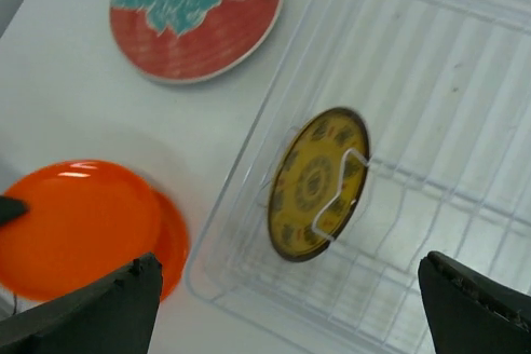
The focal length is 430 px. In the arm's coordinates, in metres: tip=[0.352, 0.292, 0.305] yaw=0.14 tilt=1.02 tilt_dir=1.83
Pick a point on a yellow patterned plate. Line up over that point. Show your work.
Yellow patterned plate: at (307, 176)
Where the gripper would land: (346, 264)
Offset right in the image ≈ -0.024 m
Offset up in the image ≈ 0.074 m
Image right, in the arm's axes = (cos(yaw), sin(yaw)) = (cos(0.14), sin(0.14)) = (0.990, 0.140)
Image up, in the arm's axes = (-sin(yaw), cos(yaw)) = (-0.140, 0.990)
Move = offset right * image right + offset up * image up = -0.024 * (0.990, 0.140) + 0.074 * (-0.140, 0.990) = (-0.034, 0.070) m
Goal = tip + move = (0.352, 0.292) + (-0.034, 0.070) = (0.318, 0.362) m
Length of the move = sqrt((-0.034)^2 + 0.070^2) = 0.078 m
Lined up already (within 0.02 m)? 0.078 >= 0.02, so no
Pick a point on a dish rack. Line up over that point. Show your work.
Dish rack: at (485, 68)
Where the gripper would land: (346, 264)
Offset right in the image ≈ 0.154 m
Offset up in the image ≈ 0.206 m
Image right, in the arm's axes = (cos(yaw), sin(yaw)) = (cos(0.14), sin(0.14)) = (0.990, 0.140)
Image up, in the arm's axes = (-sin(yaw), cos(yaw)) = (-0.140, 0.990)
Move = offset right * image right + offset up * image up = 0.154 * (0.990, 0.140) + 0.206 * (-0.140, 0.990) = (0.124, 0.225) m
Goal = tip + move = (0.352, 0.292) + (0.124, 0.225) = (0.476, 0.517) m
Length of the move = sqrt(0.124^2 + 0.225^2) = 0.257 m
Lined up already (within 0.02 m)? 0.257 >= 0.02, so no
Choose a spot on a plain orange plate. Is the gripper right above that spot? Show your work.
Plain orange plate: at (91, 219)
Where the gripper would land: (346, 264)
Offset right in the image ≈ -0.242 m
Offset up in the image ≈ 0.045 m
Image right, in the arm's axes = (cos(yaw), sin(yaw)) = (cos(0.14), sin(0.14)) = (0.990, 0.140)
Image up, in the arm's axes = (-sin(yaw), cos(yaw)) = (-0.140, 0.990)
Move = offset right * image right + offset up * image up = -0.242 * (0.990, 0.140) + 0.045 * (-0.140, 0.990) = (-0.246, 0.011) m
Goal = tip + move = (0.352, 0.292) + (-0.246, 0.011) = (0.106, 0.303) m
Length of the move = sqrt((-0.246)^2 + 0.011^2) = 0.246 m
Lined up (within 0.02 m)? 0.246 >= 0.02, so no
